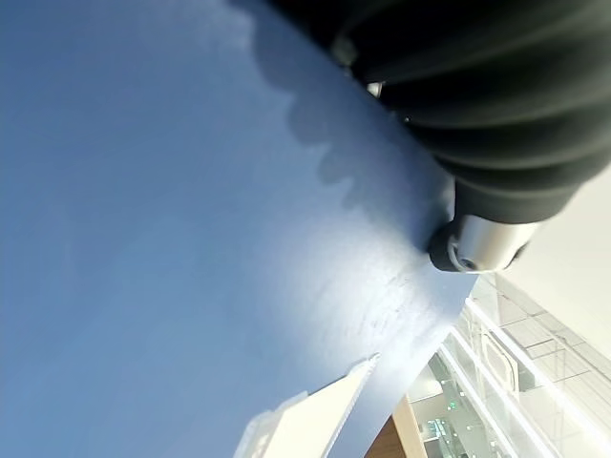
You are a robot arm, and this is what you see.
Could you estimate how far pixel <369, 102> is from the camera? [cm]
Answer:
About 6.4 cm
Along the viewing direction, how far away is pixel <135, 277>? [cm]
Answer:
About 6.0 cm
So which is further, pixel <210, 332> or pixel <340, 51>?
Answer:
Pixel <210, 332>
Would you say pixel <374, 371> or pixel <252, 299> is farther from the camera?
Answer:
Pixel <374, 371>
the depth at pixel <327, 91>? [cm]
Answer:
About 5.2 cm
